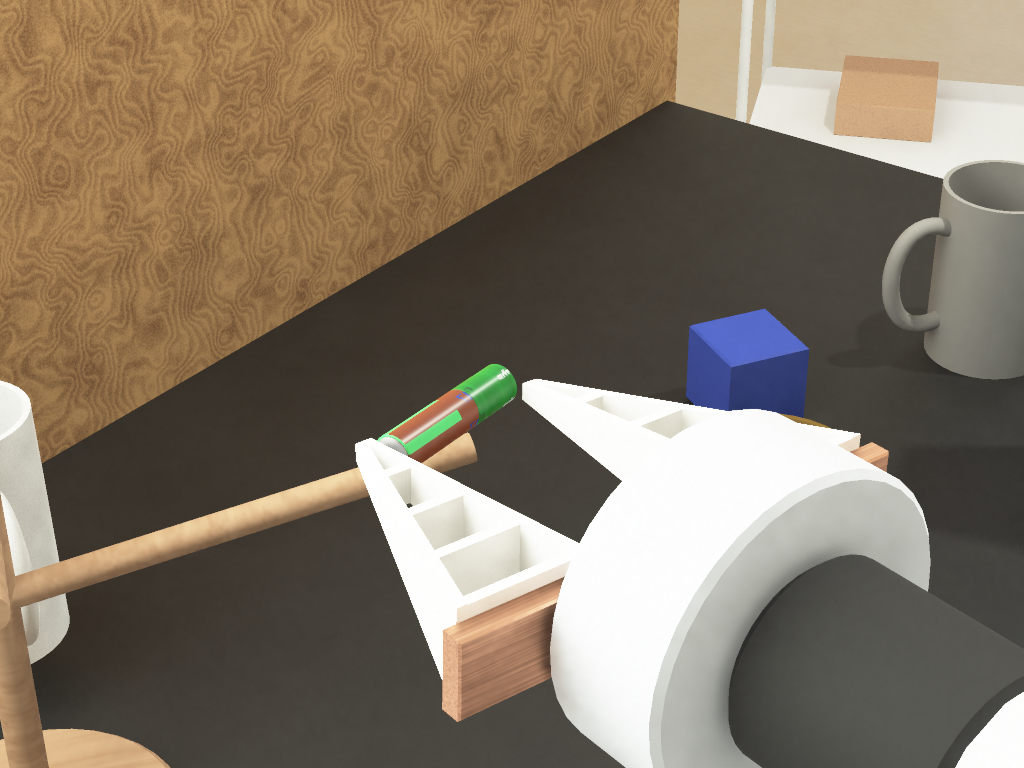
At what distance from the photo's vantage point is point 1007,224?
107.0 centimetres

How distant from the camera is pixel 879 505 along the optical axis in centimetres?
38.1

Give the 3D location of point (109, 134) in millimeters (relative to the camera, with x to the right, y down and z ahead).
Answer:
(-211, -131, 1018)

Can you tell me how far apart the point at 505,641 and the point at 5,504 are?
474 millimetres

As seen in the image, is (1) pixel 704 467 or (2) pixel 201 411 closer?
(1) pixel 704 467

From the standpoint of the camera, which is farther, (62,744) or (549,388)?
(62,744)

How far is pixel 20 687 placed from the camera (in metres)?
0.76

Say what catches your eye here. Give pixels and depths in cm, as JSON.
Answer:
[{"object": "mug", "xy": [970, 272], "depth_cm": 109.4}]

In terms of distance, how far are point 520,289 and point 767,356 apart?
0.713 ft

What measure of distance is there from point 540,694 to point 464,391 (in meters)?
0.45

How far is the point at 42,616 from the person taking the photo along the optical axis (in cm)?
86.3

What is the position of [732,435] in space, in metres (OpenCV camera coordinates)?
(0.043, 0.010, 0.381)

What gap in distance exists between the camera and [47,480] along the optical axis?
1041 millimetres

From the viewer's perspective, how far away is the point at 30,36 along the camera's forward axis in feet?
3.13

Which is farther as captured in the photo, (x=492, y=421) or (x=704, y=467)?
(x=492, y=421)

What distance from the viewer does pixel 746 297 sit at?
3.960ft

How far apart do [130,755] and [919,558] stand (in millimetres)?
519

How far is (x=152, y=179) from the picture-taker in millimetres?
1054
